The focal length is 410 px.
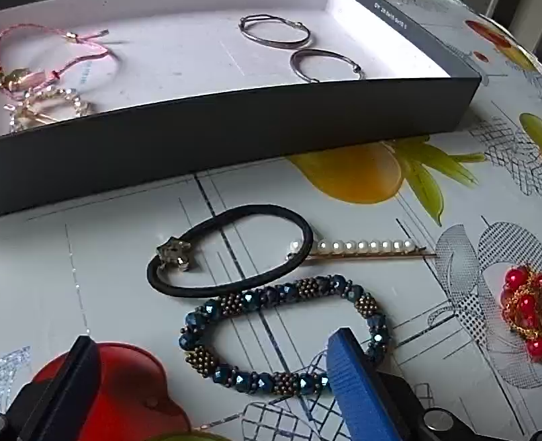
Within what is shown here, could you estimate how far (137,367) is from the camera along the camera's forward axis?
0.121m

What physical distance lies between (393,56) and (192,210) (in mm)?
195

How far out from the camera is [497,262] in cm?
17.9

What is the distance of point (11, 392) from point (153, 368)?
1.93 inches

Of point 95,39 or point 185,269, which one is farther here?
point 95,39

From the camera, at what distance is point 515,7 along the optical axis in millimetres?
2514

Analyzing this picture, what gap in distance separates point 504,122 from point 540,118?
0.067 m

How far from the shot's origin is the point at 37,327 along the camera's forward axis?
0.398 feet

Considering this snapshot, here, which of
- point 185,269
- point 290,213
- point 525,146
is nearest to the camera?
point 185,269

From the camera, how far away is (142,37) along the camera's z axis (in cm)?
24.1

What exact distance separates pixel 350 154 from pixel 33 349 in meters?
0.166

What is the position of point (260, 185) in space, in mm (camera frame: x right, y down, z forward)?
(-5, -15, 180)

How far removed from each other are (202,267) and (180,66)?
13.3 centimetres

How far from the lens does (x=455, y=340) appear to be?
0.149 metres

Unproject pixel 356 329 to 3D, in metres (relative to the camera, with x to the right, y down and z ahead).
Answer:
(0.032, 0.039, 0.145)

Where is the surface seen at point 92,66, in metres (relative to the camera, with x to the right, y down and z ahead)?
(-0.101, -0.091, 0.213)

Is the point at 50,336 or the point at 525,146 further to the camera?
the point at 525,146

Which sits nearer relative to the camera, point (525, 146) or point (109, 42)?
point (109, 42)

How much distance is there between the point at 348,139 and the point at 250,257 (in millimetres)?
86

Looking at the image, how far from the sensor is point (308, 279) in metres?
0.148

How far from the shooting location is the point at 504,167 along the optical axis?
9.09 inches

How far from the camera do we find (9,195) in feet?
0.452

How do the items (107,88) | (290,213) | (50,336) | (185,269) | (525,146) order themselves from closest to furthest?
(50,336) < (185,269) < (290,213) < (107,88) < (525,146)
